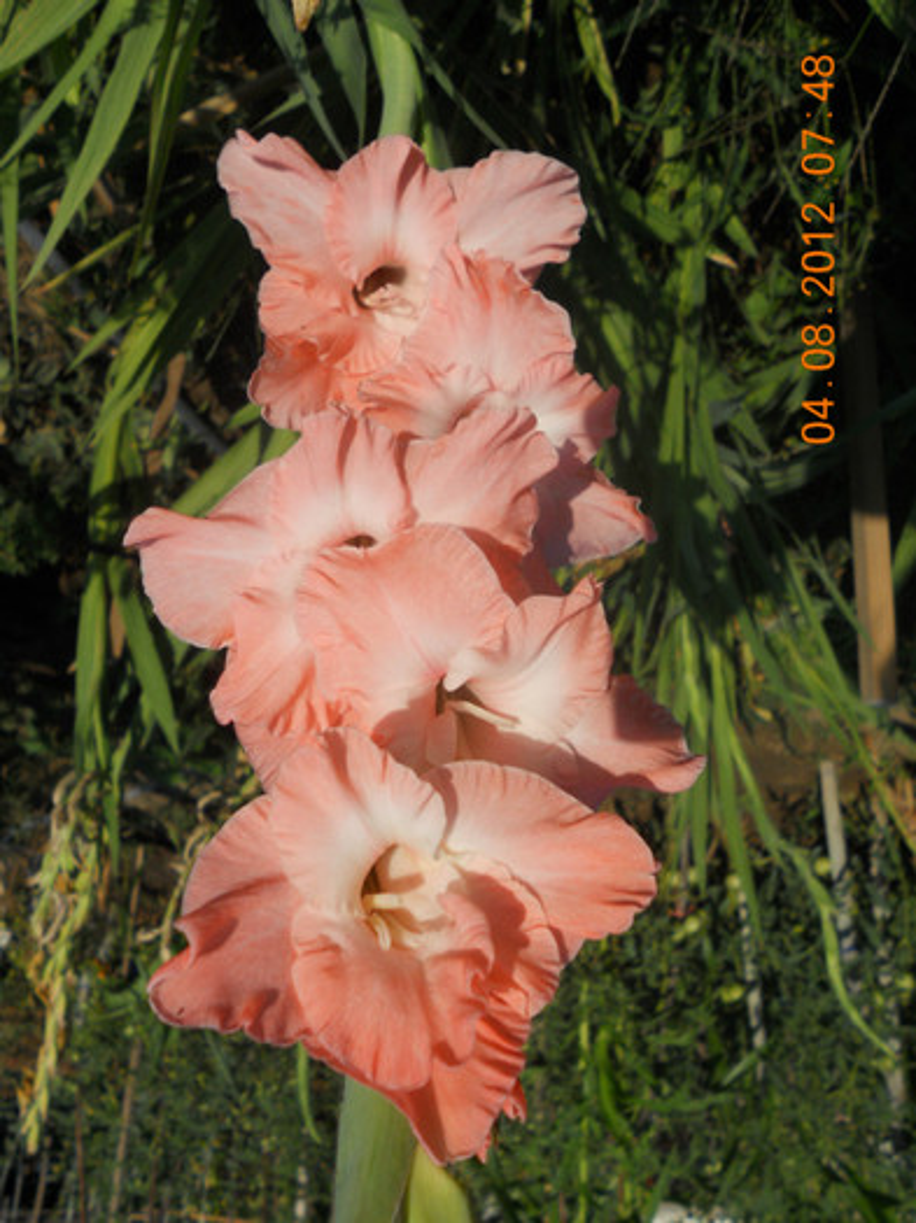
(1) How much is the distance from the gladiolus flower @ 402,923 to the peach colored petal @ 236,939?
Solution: 4.1 cm
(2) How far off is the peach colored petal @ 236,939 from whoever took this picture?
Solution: 33.1 cm
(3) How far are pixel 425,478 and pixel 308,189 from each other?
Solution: 10.8 cm
